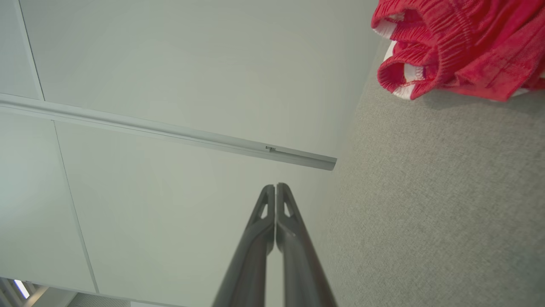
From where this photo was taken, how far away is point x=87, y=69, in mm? Point x=87, y=69 sits about 643mm away.
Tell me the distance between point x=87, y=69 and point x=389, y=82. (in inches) 33.5in or so.
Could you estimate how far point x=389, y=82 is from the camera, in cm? 20.2cm.
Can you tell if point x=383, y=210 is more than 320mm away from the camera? no
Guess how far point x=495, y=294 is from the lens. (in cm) Depth: 12.0cm.
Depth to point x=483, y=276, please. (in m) That's 0.128m.
